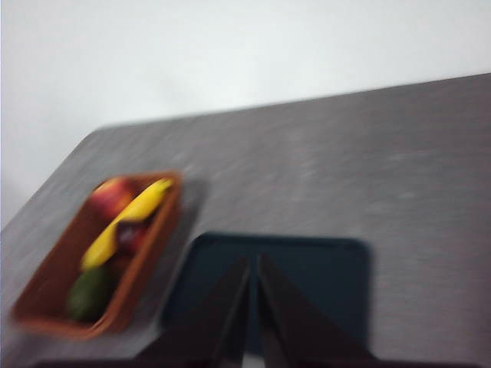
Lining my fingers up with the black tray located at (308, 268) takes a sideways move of 7cm right.
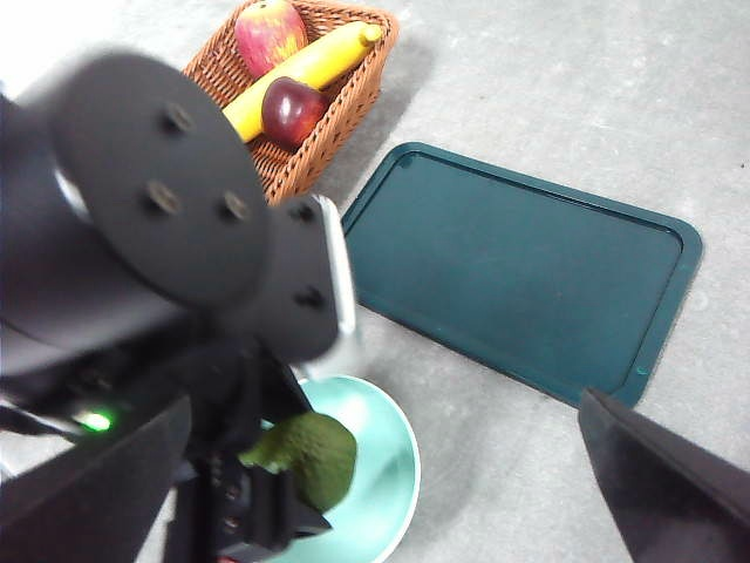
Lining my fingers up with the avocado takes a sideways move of 3cm left.
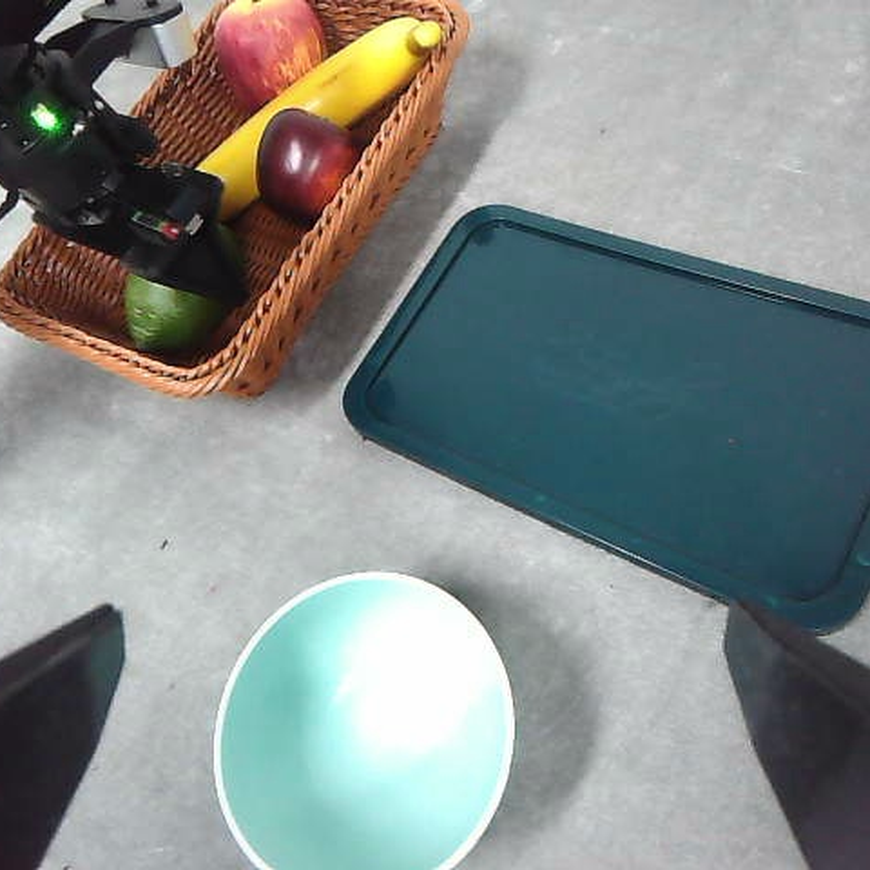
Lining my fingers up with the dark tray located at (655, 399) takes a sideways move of 11cm right.
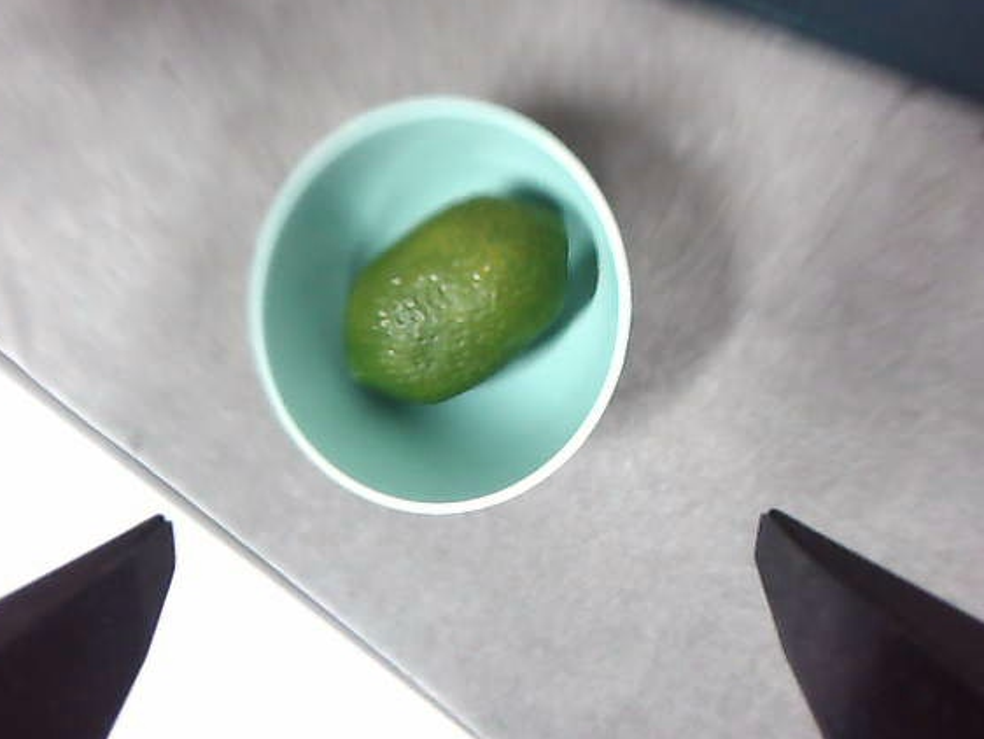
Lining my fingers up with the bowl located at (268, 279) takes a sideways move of 7cm left.
